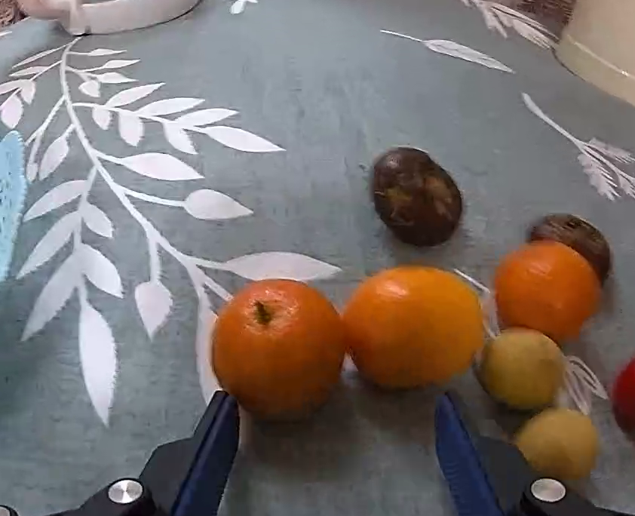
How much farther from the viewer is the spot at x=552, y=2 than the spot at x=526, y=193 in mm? 316 mm.
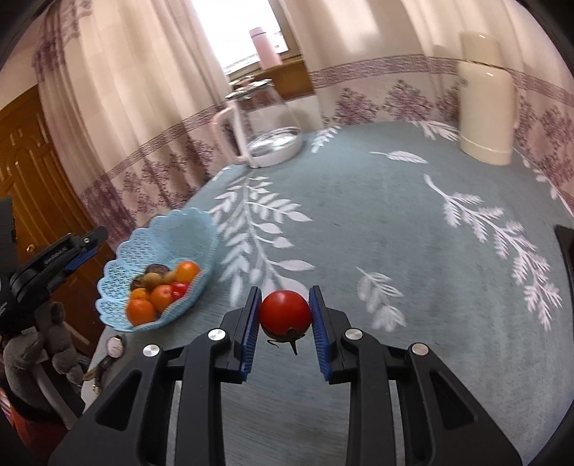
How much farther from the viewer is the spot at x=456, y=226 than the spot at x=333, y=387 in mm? 62 mm.
